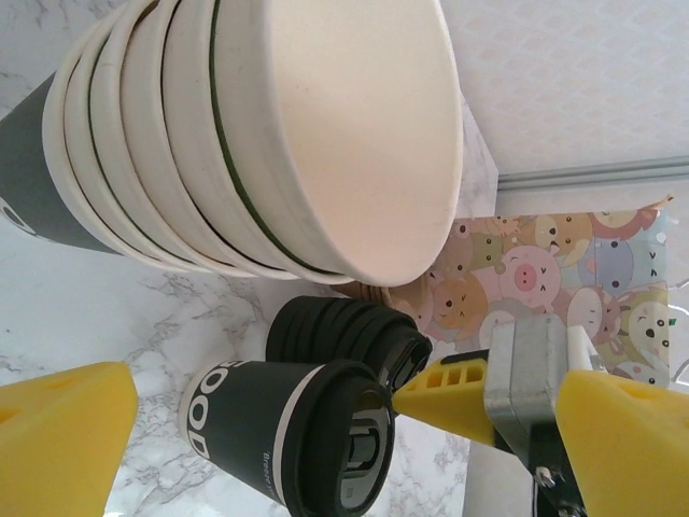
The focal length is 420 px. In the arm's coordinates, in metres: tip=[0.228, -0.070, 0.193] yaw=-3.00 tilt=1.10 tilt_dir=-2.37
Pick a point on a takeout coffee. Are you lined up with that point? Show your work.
Takeout coffee: pixel (253, 425)
Spot straight below the gripper: (12, 324)
Offset right in the picture ≈ 0.081 m
Offset up in the picture ≈ -0.055 m
Picture right, in the arm's axes = (cos(yaw), sin(yaw)) = (cos(-3.00), sin(-3.00)) = (-0.990, -0.141)
Picture up, in the arm's axes = (-sin(yaw), cos(yaw)) = (0.141, -0.990)
Move = offset right · picture right + offset up · picture up = 0.081 · (-0.990, -0.141) + (-0.055) · (0.141, -0.990) = (-0.088, 0.043) m
New position = tip + move = (0.228, -0.070) + (-0.088, 0.043) = (0.140, -0.027) m
Length of the move = √((-0.088)² + 0.043²) = 0.098 m
Lined up (within 0.02 m)? 0.098 ≥ 0.02, so no
